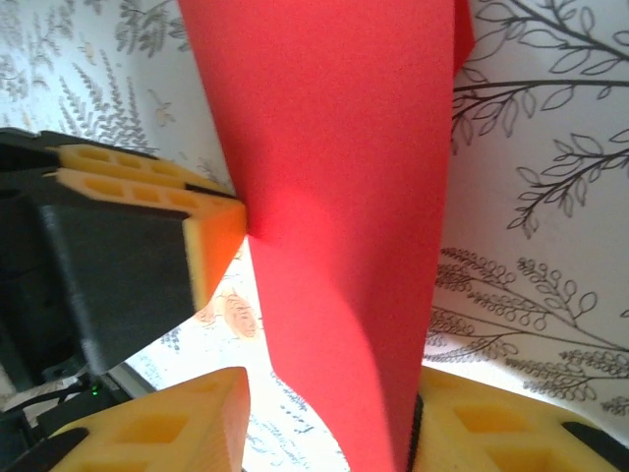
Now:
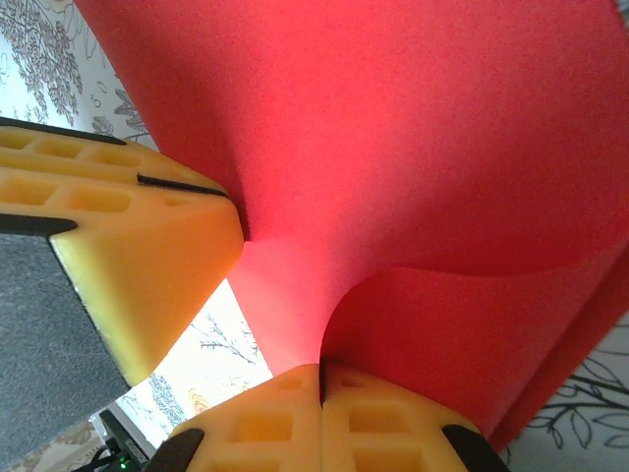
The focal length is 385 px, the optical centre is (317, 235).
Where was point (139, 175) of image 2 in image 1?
moved
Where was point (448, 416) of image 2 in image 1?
on the gripper
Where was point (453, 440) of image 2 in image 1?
on the gripper
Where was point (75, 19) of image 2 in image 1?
out of view
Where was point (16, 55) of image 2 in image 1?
out of view
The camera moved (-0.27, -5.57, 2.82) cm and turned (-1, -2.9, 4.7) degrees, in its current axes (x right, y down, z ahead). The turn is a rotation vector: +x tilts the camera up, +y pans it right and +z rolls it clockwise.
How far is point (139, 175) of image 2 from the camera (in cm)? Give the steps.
Same point in image 1: it moved, so can't triangulate
Depth by eye ≈ 8.5 cm
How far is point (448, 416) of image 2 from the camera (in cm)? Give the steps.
Same point in image 1: it moves with the camera, so can't triangulate
Depth by eye ≈ 6.5 cm
